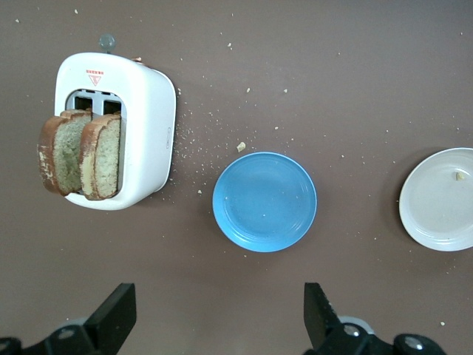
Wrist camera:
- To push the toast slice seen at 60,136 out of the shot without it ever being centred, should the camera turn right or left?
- Right
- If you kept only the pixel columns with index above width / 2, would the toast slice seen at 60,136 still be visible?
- No
